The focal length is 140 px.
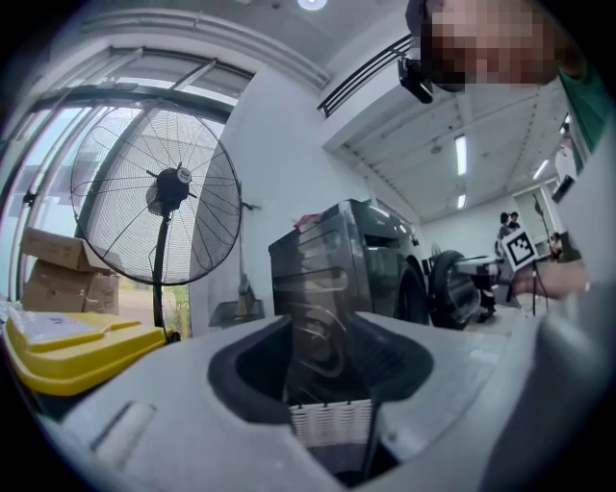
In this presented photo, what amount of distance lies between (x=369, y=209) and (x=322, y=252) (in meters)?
0.170

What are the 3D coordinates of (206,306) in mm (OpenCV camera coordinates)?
(-560, 327, 612)

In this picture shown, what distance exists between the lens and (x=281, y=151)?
4.130ft

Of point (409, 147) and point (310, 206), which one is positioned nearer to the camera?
point (310, 206)

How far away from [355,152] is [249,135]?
179.8 centimetres

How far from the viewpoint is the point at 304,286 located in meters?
0.440

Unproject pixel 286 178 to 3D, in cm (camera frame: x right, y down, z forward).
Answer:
(-25.4, -57.6, 121.0)

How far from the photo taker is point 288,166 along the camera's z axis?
126.5 cm

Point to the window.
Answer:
(48, 192)

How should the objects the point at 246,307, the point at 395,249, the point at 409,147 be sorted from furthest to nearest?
the point at 409,147
the point at 246,307
the point at 395,249

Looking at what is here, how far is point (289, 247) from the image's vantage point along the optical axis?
0.531m

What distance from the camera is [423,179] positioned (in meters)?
2.816

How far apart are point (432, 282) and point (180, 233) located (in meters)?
1.294

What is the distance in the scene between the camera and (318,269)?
39.7cm

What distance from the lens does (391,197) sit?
3.212 meters

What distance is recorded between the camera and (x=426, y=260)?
2375 millimetres

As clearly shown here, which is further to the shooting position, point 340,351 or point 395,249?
point 395,249

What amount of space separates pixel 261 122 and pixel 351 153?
1550 mm
